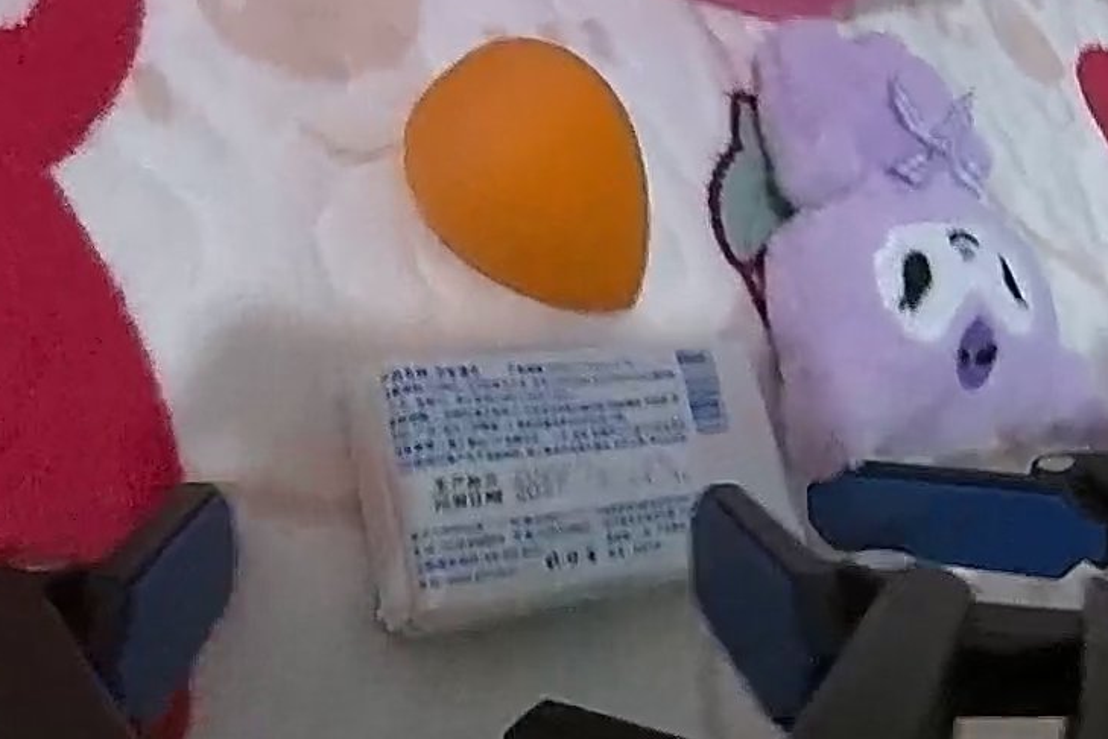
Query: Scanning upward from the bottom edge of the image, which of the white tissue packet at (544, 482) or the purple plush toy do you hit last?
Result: the purple plush toy
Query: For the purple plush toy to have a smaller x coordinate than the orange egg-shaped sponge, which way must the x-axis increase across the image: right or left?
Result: left
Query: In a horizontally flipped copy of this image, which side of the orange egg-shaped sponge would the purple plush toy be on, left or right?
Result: left
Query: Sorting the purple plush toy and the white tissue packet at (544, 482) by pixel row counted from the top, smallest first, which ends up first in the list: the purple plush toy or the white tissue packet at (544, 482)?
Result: the purple plush toy
